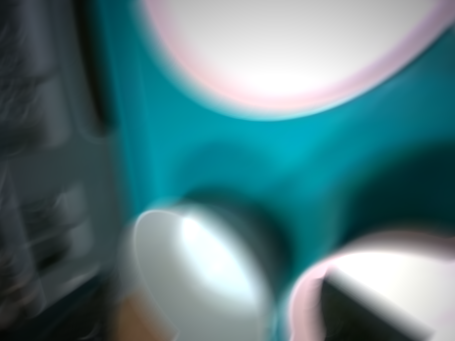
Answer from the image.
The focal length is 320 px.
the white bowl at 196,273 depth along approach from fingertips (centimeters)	13.4
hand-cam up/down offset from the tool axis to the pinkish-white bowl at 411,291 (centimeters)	5.5 down
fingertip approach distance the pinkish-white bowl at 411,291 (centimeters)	5.5
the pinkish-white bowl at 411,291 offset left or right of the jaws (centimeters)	10.5 right
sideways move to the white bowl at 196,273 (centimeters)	1.5 left
